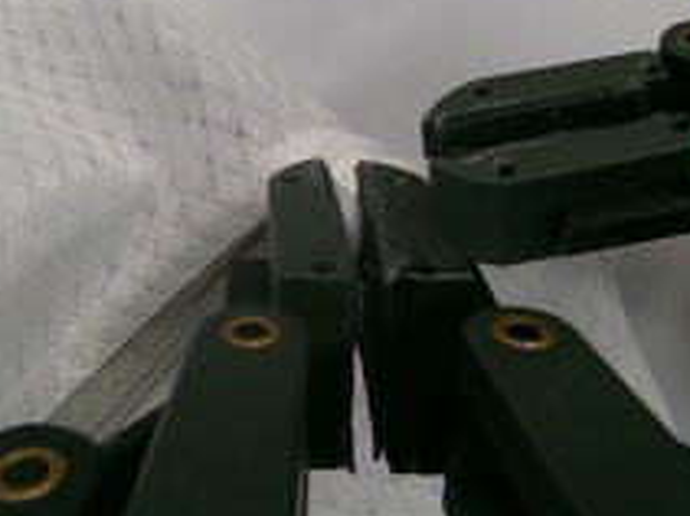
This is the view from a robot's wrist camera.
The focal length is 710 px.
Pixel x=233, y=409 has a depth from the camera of 62 mm.
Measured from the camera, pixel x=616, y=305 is 194 mm away.
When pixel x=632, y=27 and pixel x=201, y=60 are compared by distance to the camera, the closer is pixel x=201, y=60.
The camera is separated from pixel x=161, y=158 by 154 mm.
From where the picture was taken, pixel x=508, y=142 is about 131 mm away.
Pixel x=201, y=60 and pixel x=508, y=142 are 79 mm apart.
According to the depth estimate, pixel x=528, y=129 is 131 mm from the camera.
